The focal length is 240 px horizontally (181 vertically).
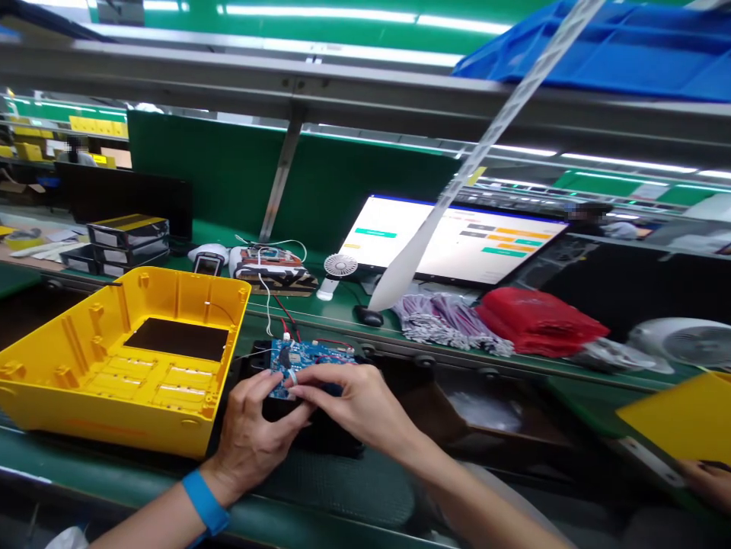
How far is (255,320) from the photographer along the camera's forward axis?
58.0cm

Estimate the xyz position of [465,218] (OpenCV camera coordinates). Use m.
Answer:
(0.243, -0.205, 0.847)

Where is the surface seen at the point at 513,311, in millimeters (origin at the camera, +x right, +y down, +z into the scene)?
(346, 127, 868)

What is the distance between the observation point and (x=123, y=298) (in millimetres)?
303

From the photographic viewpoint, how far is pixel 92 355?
0.844ft

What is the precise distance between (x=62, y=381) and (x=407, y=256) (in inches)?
22.38

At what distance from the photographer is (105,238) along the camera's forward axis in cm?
38.3

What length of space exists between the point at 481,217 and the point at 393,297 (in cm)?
52.2

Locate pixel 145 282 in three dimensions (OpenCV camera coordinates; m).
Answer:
(-0.423, 0.025, 0.363)

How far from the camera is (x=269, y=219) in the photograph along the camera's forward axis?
0.845m

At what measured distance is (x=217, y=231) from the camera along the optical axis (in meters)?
0.852

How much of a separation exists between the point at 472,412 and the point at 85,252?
129.6 centimetres

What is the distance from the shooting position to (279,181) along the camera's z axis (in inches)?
30.46

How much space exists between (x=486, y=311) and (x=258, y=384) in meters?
0.814

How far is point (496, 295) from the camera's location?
3.078 ft

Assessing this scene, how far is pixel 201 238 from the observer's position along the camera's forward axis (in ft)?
2.515
